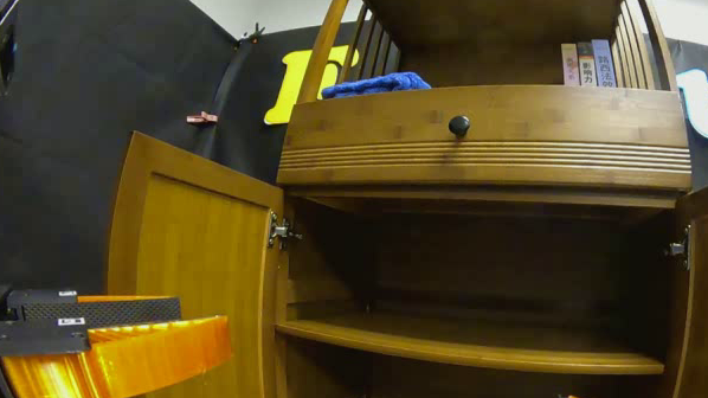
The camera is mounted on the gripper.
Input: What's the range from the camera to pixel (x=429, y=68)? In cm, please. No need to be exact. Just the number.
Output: 95
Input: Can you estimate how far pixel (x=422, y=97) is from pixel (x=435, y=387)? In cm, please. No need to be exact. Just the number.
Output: 66
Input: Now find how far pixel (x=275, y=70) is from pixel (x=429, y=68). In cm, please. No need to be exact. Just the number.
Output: 55
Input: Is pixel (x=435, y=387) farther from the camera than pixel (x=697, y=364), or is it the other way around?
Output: pixel (x=435, y=387)
